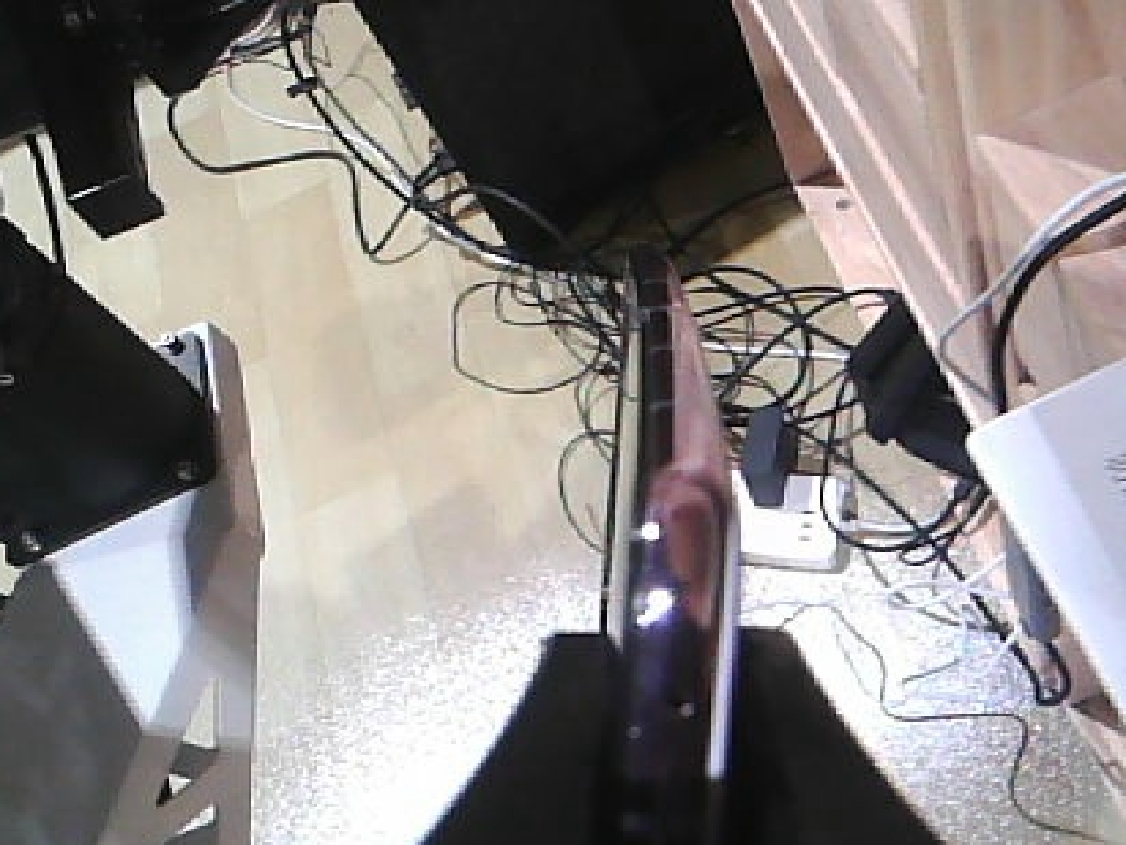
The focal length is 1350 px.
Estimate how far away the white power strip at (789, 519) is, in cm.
135.0
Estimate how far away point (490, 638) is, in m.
1.35
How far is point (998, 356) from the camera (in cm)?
51.5
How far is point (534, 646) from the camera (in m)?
1.33
